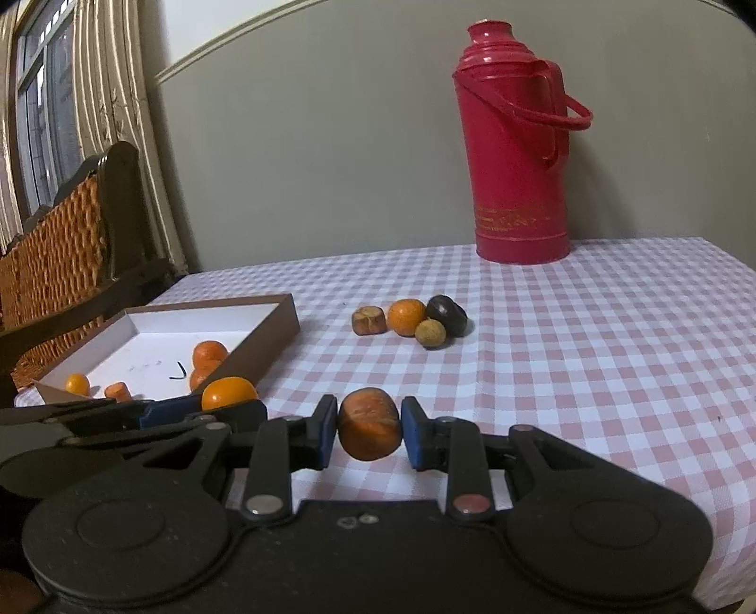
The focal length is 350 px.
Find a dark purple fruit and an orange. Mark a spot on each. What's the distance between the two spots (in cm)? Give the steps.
Dark purple fruit: at (442, 310), depth ~ 30.9 cm
Orange: at (408, 312), depth ~ 32.4 cm
Gap across the image ~ 2.9 cm
Depth gap = 32.4 - 30.9 = 1.5 cm
Distance = sqrt(gap across the image**2 + depth gap**2) = sqrt(2.9**2 + 1.5**2) = 3.3 cm
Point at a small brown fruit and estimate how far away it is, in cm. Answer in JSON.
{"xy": [368, 416], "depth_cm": 12.7}
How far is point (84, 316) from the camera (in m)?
0.53
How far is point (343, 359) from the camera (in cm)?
32.2
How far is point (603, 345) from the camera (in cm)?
25.4
